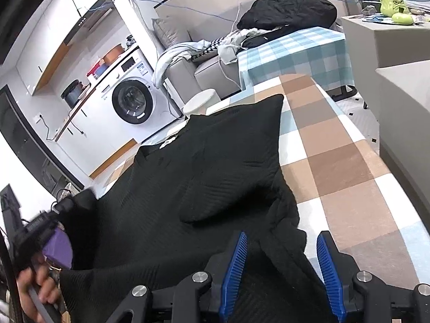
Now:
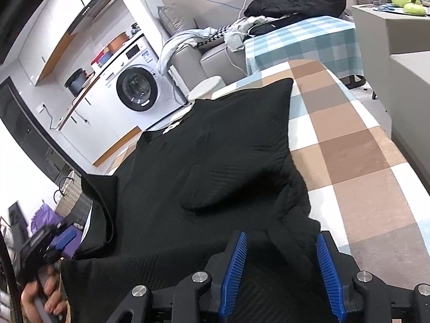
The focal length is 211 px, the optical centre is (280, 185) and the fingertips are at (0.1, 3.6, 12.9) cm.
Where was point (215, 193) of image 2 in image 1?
[211, 206]
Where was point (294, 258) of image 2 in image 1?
[284, 267]
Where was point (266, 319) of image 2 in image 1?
[260, 322]
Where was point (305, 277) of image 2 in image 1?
[295, 284]
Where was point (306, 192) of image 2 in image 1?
[295, 204]
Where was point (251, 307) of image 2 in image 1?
[248, 310]
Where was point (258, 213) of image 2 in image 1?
[252, 225]
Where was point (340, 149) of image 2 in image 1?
[327, 163]
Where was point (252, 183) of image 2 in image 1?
[245, 197]
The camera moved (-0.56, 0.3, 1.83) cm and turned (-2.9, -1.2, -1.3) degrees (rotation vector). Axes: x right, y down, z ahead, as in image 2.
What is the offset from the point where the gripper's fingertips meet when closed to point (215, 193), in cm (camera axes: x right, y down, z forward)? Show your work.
Same point in image 1: (211, 206)
Lens distortion: small
Without the rotation = (211, 206) rotated by (2.9, 1.2, 1.3) degrees = (216, 194)
Disparity in x = 216 − 215 = 1 px, too small to triangulate
Depth ≈ 24.9 cm
Right of the camera ≈ -8.0 cm
Down from the camera ≈ 0.9 cm
From the fingertips = (right, down, depth) − fingertips = (-8.0, 0.9, 24.9) − (0.1, 3.6, 12.9) = (-8.1, -2.7, 12.0) cm
If I closed now, would that point be between the fingertips? no
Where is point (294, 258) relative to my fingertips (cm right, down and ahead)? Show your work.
Same point in image 1: (284, 267)
Lens distortion: small
Without the rotation = (284, 267) rotated by (2.9, 1.2, 1.3) degrees = (287, 255)
Disparity in x = 287 − 294 = -7 px, too small to triangulate
Depth ≈ 16.2 cm
Right of the camera ≈ 1.1 cm
Down from the camera ≈ 5.8 cm
From the fingertips = (right, down, depth) − fingertips = (1.1, 5.8, 16.2) − (0.1, 3.6, 12.9) = (1.0, 2.2, 3.3) cm
If I closed now, would that point be between the fingertips? no
